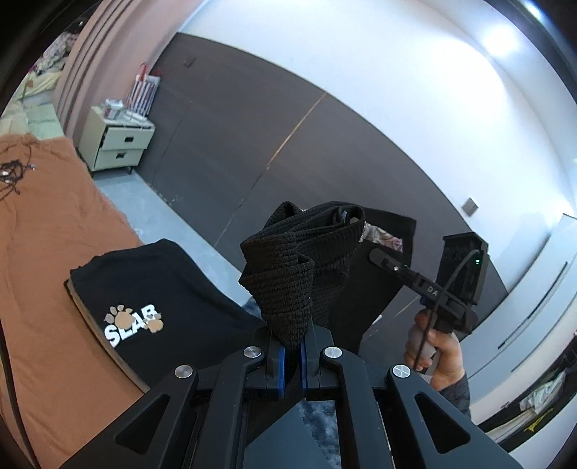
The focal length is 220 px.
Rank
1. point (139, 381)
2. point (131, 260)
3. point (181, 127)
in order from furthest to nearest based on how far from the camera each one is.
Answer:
point (181, 127)
point (131, 260)
point (139, 381)

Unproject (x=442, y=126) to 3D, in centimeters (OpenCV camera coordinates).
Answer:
(79.8, -64.2, 82.8)

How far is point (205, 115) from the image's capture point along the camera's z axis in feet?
3.384

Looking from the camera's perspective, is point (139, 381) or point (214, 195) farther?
point (214, 195)

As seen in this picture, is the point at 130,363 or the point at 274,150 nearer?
the point at 130,363

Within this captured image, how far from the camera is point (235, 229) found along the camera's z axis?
122.2 centimetres

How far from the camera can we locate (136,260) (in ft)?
1.125

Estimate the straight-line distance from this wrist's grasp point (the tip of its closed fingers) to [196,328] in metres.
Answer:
0.283

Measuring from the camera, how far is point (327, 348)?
0.254 feet

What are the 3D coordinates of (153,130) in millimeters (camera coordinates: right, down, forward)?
(-849, -732, 1044)

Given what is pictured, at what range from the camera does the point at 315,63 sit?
2.810 ft

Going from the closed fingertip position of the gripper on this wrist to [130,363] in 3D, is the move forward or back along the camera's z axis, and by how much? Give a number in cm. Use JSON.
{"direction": "forward", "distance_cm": 9.2}

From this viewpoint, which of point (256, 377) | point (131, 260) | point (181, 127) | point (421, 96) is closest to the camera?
point (256, 377)

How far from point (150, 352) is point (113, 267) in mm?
166

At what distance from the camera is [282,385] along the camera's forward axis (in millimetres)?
66

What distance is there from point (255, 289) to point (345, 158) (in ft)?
3.474

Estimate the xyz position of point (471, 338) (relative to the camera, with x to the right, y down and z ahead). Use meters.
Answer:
(1.312, 0.651, 1.108)

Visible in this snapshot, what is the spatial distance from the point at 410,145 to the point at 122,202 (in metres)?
1.580

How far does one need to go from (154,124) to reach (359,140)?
4.159 feet

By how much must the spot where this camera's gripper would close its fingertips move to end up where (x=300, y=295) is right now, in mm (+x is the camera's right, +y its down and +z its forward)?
(4, -16, -42)

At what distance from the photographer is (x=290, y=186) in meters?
1.092

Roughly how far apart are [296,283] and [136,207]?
133.1cm

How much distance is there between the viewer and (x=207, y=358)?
311 mm

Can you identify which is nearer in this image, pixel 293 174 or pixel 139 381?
pixel 139 381

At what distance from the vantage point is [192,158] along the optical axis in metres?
1.126

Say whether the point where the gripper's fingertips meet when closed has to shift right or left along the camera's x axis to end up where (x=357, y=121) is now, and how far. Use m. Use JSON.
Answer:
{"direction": "right", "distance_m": 0.332}

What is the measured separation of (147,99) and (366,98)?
51.80 inches
